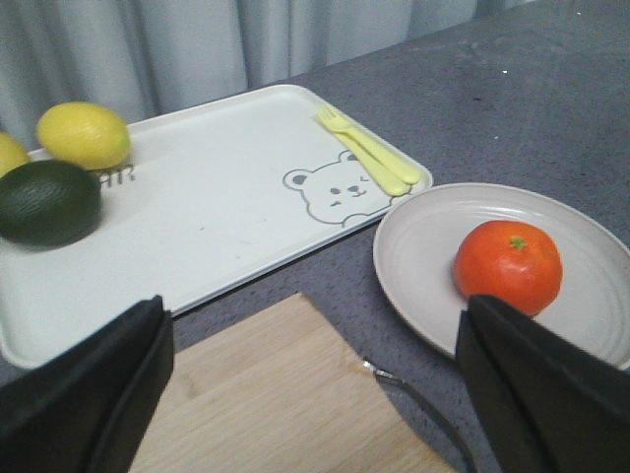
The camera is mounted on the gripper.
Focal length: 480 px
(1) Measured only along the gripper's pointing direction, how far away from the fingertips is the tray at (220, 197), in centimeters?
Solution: 32.9
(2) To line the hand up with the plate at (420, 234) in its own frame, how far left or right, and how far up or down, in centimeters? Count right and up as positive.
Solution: [+9.5, -8.9]
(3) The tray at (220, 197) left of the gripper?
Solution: Yes
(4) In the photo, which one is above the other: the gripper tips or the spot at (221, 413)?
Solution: The gripper tips
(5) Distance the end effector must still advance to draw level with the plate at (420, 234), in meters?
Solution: 0.287
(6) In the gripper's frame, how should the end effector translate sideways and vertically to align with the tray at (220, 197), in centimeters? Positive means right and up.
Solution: [-8.3, -6.8]
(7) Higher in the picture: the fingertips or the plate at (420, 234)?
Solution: The plate at (420, 234)
